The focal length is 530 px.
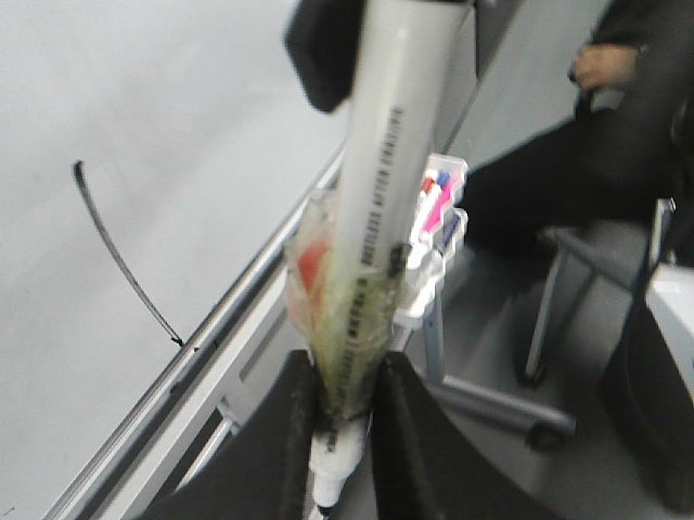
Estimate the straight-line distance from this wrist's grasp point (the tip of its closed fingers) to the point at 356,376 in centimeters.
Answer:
1.4

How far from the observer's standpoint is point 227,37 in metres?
0.36

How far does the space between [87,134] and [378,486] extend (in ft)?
0.82

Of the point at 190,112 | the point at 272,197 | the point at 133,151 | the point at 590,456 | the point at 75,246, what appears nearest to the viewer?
the point at 75,246

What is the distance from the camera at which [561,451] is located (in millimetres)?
1112

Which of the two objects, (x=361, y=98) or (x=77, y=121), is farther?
(x=77, y=121)

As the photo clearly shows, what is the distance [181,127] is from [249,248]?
12.7 centimetres

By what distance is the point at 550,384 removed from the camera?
122.3 centimetres

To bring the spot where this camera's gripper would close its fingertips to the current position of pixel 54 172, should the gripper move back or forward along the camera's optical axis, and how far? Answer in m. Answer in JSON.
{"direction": "forward", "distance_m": 0.153}

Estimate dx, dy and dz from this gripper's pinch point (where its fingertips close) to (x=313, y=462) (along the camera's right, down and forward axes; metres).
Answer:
(-0.007, 0.016, 0.001)

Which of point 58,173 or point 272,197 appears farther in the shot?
point 272,197

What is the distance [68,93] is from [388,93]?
0.800 feet

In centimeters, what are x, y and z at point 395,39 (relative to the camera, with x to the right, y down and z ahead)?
(0.7, -2.7, 7.4)

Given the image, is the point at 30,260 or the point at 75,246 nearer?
the point at 30,260

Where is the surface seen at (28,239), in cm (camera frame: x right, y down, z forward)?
(-15.6, 0.1, 26.5)

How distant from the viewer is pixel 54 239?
27.7 cm

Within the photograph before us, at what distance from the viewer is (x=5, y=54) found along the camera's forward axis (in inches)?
9.31

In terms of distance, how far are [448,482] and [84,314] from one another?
28.3 cm

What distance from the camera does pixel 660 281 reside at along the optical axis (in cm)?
49.6

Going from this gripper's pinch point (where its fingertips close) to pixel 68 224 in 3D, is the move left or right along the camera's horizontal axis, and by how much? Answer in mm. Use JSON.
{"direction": "left", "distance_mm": 146}

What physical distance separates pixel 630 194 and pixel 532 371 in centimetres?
50.0

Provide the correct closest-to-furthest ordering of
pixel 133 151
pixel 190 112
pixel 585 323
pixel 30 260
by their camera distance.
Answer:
pixel 30 260 < pixel 133 151 < pixel 190 112 < pixel 585 323

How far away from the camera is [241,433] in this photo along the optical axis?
3.13 inches

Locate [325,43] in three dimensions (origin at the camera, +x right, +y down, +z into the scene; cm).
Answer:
(-0.3, -2.9, 8.0)

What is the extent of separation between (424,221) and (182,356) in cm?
37.0

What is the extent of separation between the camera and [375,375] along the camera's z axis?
10.7 centimetres

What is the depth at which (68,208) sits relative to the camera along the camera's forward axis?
0.28 metres
